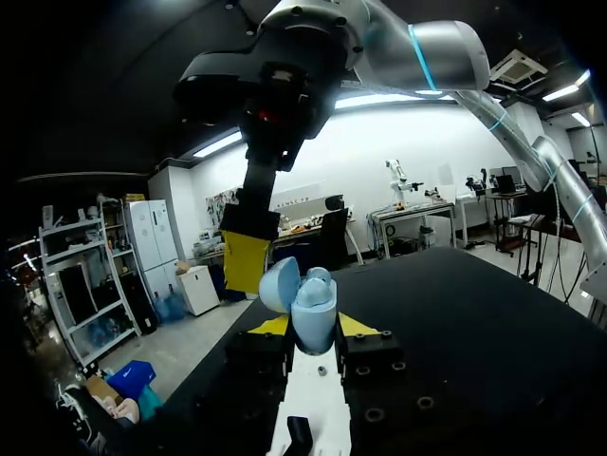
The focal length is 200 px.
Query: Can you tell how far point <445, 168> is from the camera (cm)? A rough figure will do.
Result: It's 244cm away.
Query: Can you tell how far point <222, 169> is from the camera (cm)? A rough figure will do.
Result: It's 323cm away.
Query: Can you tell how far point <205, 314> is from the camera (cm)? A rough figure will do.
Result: It's 230cm away.
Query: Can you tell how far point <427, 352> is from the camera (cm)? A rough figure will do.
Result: It's 22cm away.
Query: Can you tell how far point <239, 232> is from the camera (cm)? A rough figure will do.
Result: It's 9cm away.
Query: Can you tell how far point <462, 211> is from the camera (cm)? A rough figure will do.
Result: It's 232cm away.
